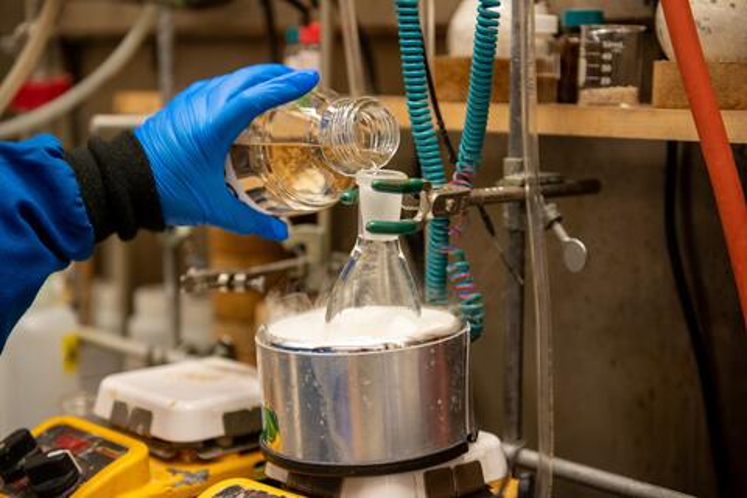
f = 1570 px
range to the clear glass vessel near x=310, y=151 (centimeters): 95.9
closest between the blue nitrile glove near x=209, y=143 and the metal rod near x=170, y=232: blue nitrile glove
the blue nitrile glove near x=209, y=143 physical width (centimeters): 10.8
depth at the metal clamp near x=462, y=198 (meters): 0.875
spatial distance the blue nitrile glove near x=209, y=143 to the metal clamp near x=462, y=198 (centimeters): 17.4
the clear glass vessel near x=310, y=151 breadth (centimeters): 6.8
